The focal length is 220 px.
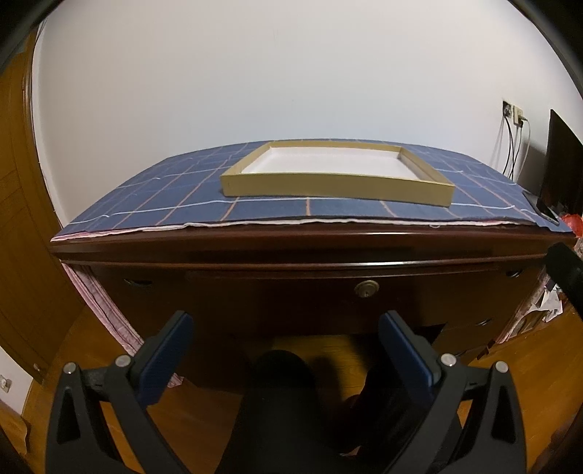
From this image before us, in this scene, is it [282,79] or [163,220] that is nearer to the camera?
[163,220]

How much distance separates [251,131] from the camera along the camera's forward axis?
684 mm

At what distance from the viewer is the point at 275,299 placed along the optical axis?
275mm

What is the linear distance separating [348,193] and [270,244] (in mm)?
119

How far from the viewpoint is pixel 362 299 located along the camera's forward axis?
0.261 m

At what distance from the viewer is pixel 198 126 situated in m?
0.668

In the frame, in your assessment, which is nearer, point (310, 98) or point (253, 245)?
point (253, 245)

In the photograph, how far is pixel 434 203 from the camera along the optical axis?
9.53 inches

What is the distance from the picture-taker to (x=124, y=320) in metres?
0.506

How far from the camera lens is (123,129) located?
0.647 meters

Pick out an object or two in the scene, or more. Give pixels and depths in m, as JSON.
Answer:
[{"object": "blue checked cloth", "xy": [164, 204], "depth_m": 0.313}, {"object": "shallow cardboard tray", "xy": [335, 187], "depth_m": 0.263}, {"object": "round brass lock", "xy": [366, 288], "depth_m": 0.247}]

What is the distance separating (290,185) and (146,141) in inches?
30.61

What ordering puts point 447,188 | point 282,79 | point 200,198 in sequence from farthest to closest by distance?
point 282,79 > point 200,198 > point 447,188

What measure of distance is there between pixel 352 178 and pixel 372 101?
570 mm

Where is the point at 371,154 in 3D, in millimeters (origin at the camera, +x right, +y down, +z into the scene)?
(188, -213, 445)

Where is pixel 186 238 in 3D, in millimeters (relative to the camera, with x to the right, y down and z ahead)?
(-112, -13, 233)

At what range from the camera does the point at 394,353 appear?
0.294 ft

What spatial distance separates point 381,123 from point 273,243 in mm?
681
